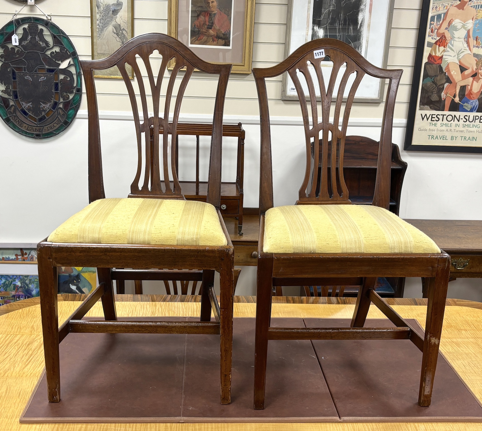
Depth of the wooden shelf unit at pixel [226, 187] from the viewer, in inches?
~120.6 in.
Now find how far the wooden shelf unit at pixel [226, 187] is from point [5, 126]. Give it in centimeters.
~105.2 cm.
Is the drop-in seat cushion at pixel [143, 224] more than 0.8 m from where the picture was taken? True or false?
True.
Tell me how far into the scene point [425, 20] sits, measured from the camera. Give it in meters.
~3.039 m.
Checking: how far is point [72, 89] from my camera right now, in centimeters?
~306.9 cm.
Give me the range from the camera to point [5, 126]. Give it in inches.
~122.2 in.
